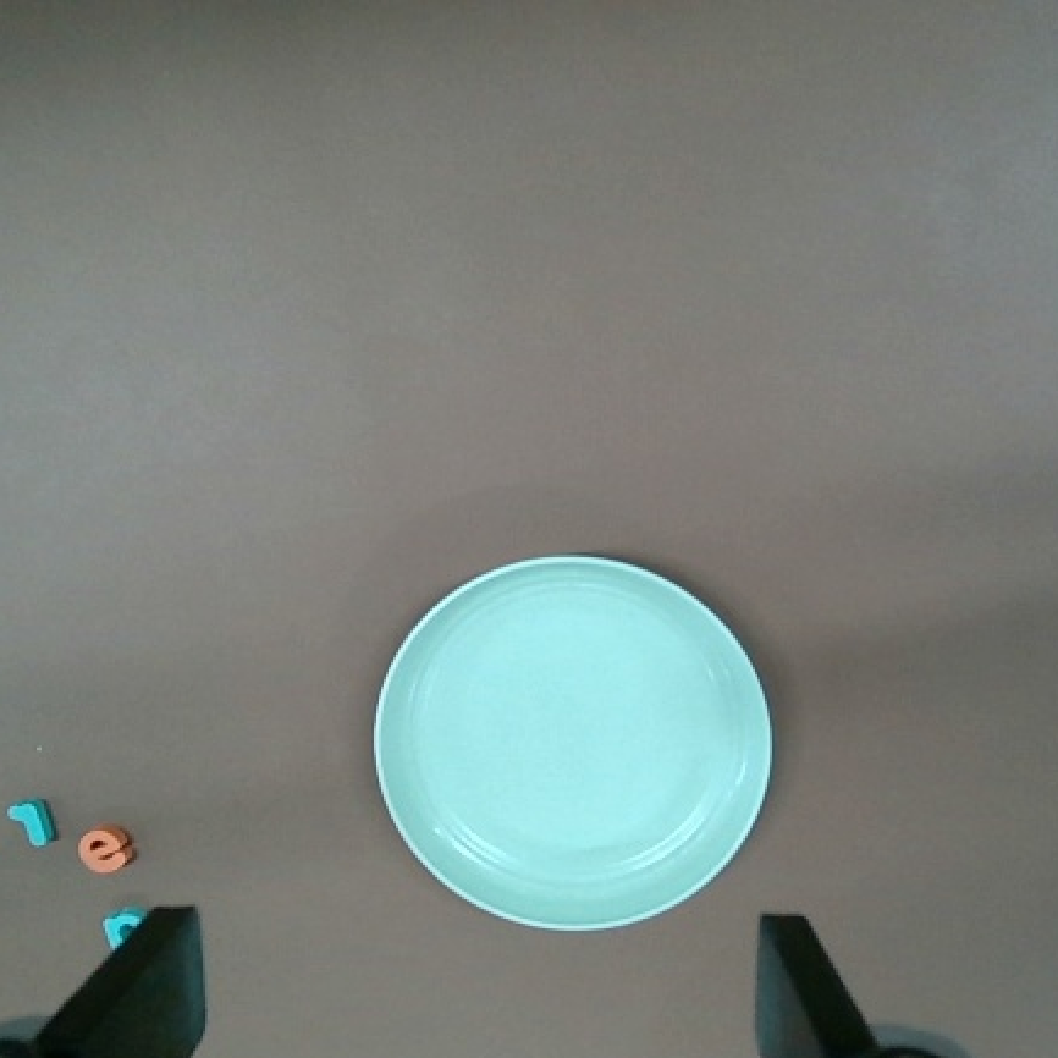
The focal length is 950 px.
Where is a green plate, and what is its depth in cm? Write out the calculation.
Pixel: (575, 739)
Edge pixels: (377, 744), (770, 744)
Size in the image = 770 − 377 = 393 px
True size ≈ 19.7 cm
Distance from the camera = focal length × true size / size in the image = 950 × 19.7 / 393 = 47.6 cm
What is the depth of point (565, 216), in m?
0.441
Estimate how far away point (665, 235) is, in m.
0.440
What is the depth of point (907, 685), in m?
0.475
